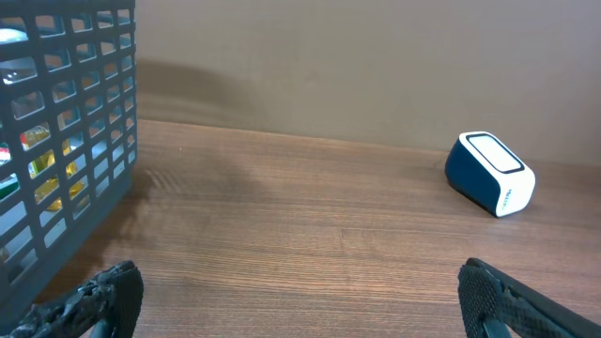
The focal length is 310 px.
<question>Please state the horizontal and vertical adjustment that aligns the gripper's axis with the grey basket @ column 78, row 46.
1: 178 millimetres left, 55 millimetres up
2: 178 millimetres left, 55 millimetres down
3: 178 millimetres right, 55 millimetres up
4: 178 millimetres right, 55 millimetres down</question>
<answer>1</answer>
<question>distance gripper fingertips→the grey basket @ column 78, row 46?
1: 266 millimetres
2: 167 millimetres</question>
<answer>1</answer>
